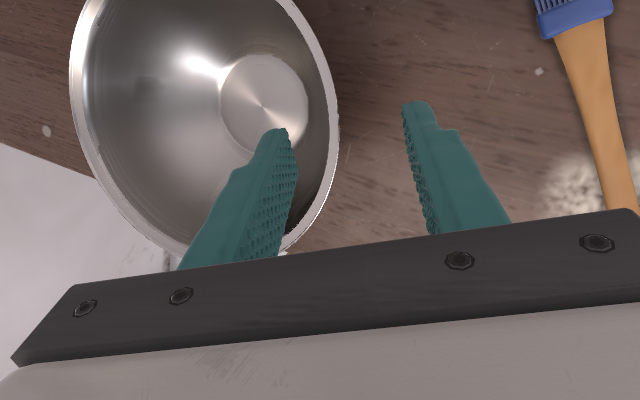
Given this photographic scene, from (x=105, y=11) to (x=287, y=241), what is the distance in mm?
179

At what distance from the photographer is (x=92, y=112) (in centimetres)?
28.0

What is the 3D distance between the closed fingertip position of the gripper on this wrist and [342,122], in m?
0.13

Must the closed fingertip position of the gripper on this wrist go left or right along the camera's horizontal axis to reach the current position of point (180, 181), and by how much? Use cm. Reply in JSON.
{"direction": "left", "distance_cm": 12.4}

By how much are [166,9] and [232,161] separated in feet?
0.40

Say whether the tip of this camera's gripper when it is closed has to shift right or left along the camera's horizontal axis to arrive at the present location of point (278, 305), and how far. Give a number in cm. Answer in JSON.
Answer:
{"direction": "left", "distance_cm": 1.9}

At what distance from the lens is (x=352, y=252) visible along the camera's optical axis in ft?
0.25

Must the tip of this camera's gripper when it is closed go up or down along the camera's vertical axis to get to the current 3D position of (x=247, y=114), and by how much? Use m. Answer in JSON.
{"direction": "up", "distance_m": 0.043}

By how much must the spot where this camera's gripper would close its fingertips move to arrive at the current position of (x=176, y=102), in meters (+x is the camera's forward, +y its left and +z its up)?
(0.141, 0.127, 0.051)

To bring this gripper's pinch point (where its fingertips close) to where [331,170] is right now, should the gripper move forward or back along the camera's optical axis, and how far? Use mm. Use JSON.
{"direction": "forward", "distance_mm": 40}

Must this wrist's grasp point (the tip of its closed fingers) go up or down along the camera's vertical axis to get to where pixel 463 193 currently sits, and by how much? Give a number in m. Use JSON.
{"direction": "down", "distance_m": 0.025}

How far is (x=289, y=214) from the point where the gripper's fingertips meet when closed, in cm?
11.5

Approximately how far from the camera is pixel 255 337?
0.07 metres

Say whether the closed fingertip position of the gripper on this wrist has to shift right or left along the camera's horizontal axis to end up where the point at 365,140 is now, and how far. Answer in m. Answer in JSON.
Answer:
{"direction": "right", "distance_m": 0.022}

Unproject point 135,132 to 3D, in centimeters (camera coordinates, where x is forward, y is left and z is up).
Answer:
(30.9, 14.0, 5.1)

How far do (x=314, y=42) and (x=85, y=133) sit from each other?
0.18m

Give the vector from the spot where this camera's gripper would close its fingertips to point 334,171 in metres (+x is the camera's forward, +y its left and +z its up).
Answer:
(0.037, 0.004, -0.011)

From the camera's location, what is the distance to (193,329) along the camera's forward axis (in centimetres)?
6.8

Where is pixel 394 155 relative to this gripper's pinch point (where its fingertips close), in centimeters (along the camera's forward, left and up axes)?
(11.9, -4.3, 0.6)

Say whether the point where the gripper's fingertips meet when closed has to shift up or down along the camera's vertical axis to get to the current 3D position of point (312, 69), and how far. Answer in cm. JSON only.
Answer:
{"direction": "up", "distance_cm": 6.4}
